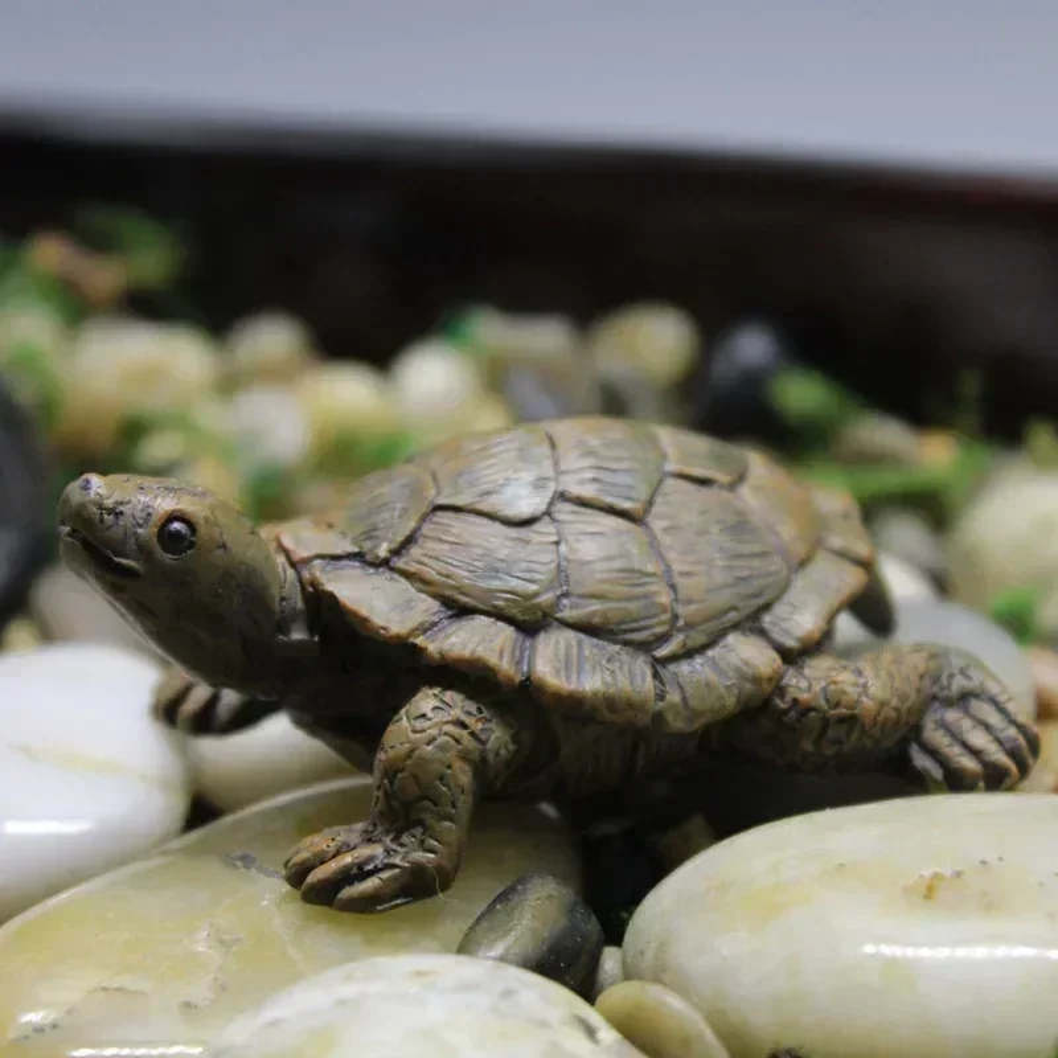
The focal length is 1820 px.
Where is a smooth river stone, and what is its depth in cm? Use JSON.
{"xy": [960, 636], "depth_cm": 18.3}
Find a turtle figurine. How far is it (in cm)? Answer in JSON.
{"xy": [536, 635], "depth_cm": 15.1}
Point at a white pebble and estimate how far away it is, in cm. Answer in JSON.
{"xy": [259, 763], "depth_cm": 17.5}
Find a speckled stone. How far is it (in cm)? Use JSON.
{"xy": [540, 931], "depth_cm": 14.2}
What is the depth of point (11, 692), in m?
0.174
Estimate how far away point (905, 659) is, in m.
0.163
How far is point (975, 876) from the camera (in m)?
0.140
